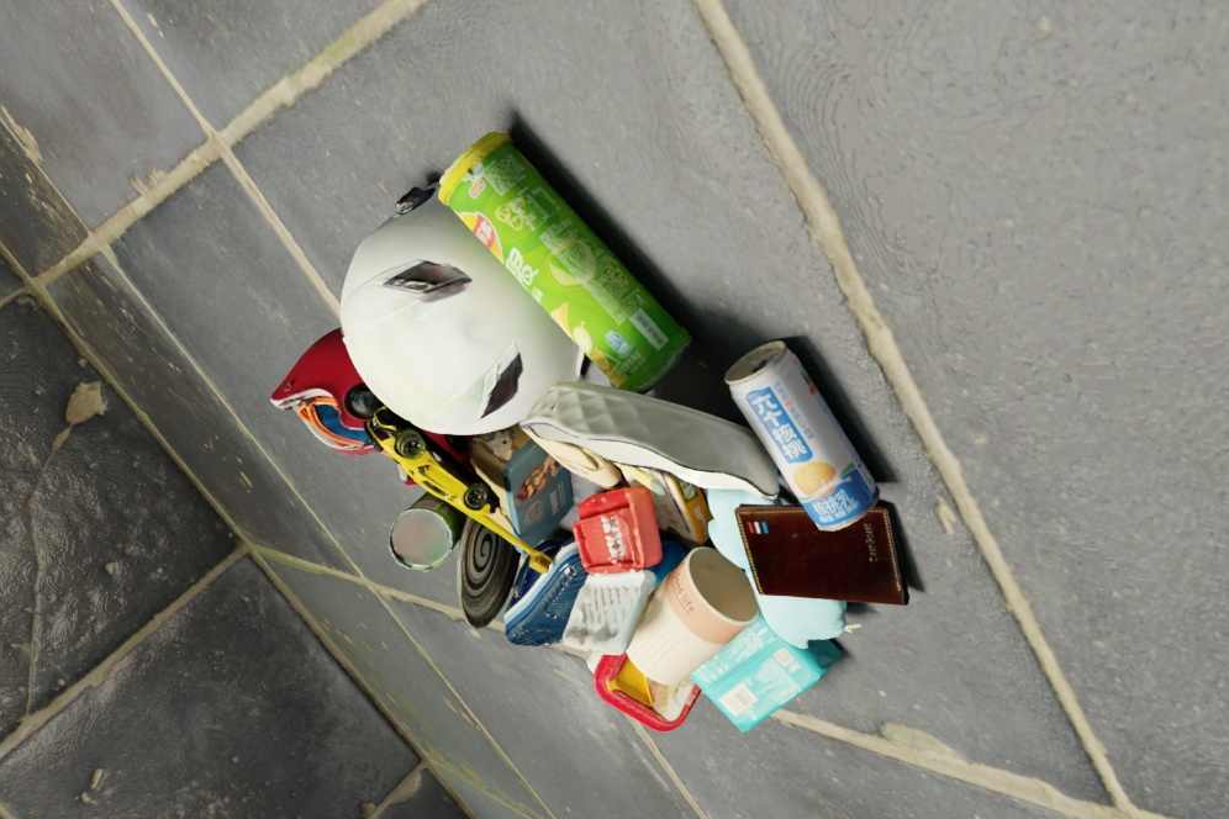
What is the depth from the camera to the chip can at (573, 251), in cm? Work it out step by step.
Edge pixels: (461, 153), (666, 374)
Real size across the line of sight ≈ 22.9 cm
Size in pixels = √((666 − 461)² + (374 − 153)²) = 301 px
Focal length ≈ 1130 px
Depth = focal length × real size / size in pixels = 1130 × 22.9 / 301 = 86.0 cm
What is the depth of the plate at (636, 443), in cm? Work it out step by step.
Edge pixels: (535, 404), (779, 476)
Real size across the line of sight ≈ 19.5 cm
Size in pixels = √((779 − 535)² + (476 − 404)²) = 254 px
Depth = focal length × real size / size in pixels = 1130 × 19.5 / 254 = 86.8 cm
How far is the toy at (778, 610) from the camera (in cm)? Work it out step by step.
Edge pixels: (717, 489), (825, 640)
Real size across the line of sight ≈ 15.8 cm
Size in pixels = √((825 − 717)² + (640 − 489)²) = 186 px
Depth = focal length × real size / size in pixels = 1130 × 15.8 / 186 = 96.0 cm
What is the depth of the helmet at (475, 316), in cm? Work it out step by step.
Edge pixels: (359, 244), (523, 420)
Real size across the line of sight ≈ 21.3 cm
Size in pixels = √((523 − 359)² + (420 − 244)²) = 241 px
Depth = focal length × real size / size in pixels = 1130 × 21.3 / 241 = 99.9 cm
